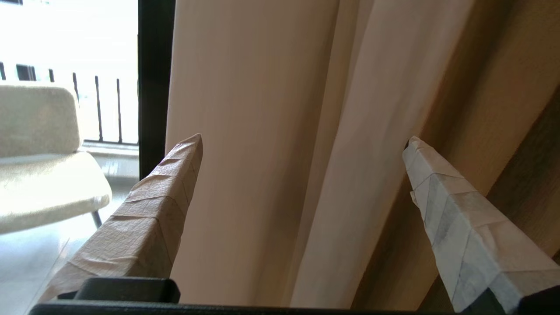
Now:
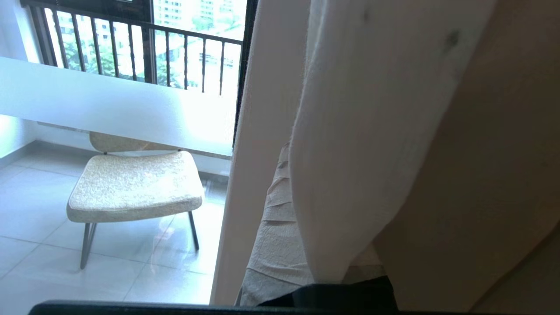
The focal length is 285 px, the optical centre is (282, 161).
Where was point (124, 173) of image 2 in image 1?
[4, 180]
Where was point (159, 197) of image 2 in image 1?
[55, 199]
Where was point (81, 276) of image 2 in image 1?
out of view
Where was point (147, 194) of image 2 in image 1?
[38, 199]
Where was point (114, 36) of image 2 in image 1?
out of view
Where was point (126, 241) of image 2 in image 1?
[13, 261]
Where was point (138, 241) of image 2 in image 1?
[31, 258]
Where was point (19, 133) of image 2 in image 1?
out of view
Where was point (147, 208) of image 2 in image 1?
[40, 212]
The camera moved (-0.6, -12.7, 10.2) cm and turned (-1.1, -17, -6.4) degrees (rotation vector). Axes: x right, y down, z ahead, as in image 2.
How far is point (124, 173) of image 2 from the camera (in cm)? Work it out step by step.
Match in image 1: (4, 180)
Lens distortion: small
Without the rotation = (4, 180) rotated by (1.1, 17, 6.4) degrees = (135, 150)
Parallax in y = 150 − 173 = -23 px
Pixels from centre = 150 − 161 = -11 px
Depth = (focal length × move down − pixels from centre × move ahead) ÷ parallax = (285 × (-12.7) − (-11) × 10.2) ÷ (-23) = (-3619.5 − (-112.2)) ÷ (-23) = -3507.3 ÷ (-23) = 152.5 cm
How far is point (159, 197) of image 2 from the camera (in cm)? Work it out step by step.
Match in image 1: (55, 199)
Lens distortion: small
Without the rotation = (55, 199) rotated by (1.1, 17, 6.4) degrees = (168, 171)
Parallax in y = 171 − 197 = -26 px
Pixels from centre = 171 − 161 = 10 px
Depth = (focal length × move down − pixels from centre × move ahead) ÷ parallax = (285 × (-12.7) − 10 × 10.2) ÷ (-26) = (-3619.5 − 102) ÷ (-26) = -3721.5 ÷ (-26) = 143.1 cm
